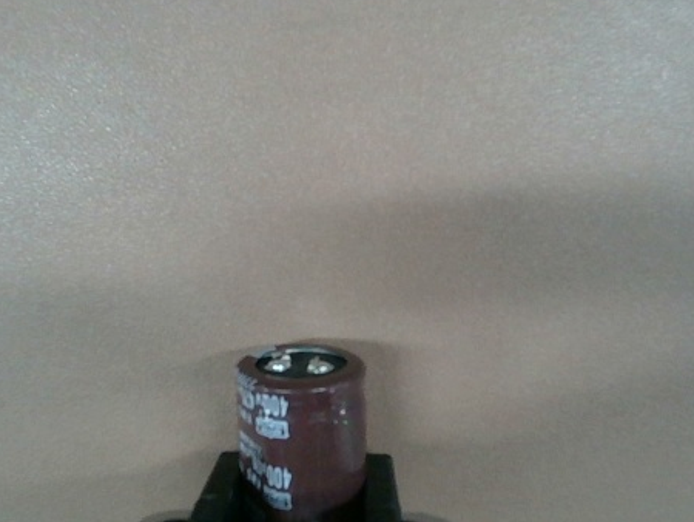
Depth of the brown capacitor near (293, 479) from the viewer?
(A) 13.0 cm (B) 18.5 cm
A
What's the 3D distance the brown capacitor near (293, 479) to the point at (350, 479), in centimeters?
1.4 cm.
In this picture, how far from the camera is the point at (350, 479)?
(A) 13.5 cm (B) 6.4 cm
A
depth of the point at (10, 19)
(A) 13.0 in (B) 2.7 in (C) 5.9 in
C
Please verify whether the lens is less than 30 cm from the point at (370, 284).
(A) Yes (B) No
A
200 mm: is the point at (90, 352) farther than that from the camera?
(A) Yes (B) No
B
